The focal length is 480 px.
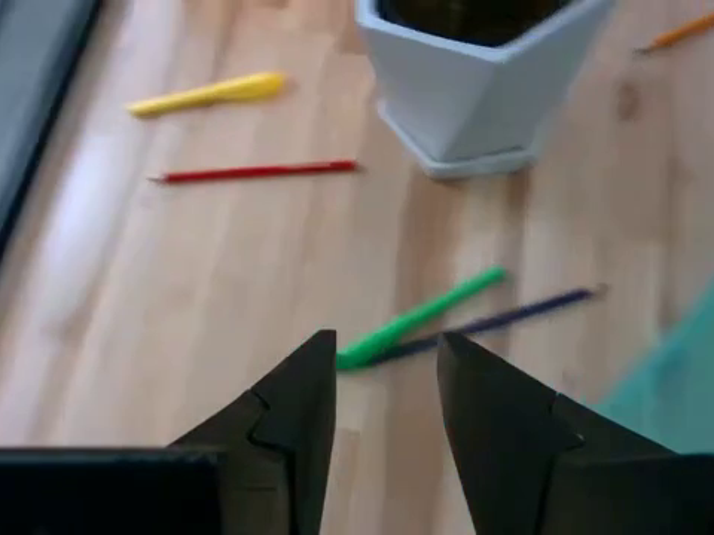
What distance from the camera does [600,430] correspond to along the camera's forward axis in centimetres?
6.4

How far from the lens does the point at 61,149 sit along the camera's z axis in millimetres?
419

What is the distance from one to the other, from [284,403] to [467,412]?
3.5 centimetres

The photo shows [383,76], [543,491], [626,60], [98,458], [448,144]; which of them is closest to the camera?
[98,458]

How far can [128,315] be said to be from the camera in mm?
362

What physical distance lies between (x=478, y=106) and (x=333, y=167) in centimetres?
14.3

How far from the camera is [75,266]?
38.1cm

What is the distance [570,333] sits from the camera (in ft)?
1.041

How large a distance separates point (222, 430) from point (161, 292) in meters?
0.330

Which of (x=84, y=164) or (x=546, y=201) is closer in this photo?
(x=546, y=201)

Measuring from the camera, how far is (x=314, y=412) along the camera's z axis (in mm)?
70

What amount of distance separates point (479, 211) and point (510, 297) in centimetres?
6.7

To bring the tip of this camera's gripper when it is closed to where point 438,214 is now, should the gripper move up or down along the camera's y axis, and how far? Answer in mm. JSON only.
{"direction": "up", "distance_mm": 59}

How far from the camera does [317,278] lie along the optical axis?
35.1cm

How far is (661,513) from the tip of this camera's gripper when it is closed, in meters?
0.069

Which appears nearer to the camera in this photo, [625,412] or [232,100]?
[625,412]

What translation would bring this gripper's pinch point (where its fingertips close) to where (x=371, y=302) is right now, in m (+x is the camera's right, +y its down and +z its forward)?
(0.001, 0.005, 0.231)

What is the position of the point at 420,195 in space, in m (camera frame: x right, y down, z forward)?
(0.047, -0.054, 0.360)

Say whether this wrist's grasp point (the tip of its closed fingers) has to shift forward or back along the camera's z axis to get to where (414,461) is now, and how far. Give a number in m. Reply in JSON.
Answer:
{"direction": "forward", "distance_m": 0.196}

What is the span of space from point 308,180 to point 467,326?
0.163 m

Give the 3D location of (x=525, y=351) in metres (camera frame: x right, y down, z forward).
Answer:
(0.111, 0.055, 0.317)

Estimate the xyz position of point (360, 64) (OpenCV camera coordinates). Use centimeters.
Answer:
(0.3, -16.9, 40.3)

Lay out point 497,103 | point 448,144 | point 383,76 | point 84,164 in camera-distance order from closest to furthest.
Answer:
point 497,103 → point 383,76 → point 448,144 → point 84,164

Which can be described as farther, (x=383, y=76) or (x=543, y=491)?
(x=383, y=76)

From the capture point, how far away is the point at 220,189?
384 millimetres

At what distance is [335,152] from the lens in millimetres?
381

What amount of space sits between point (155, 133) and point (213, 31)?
110 millimetres
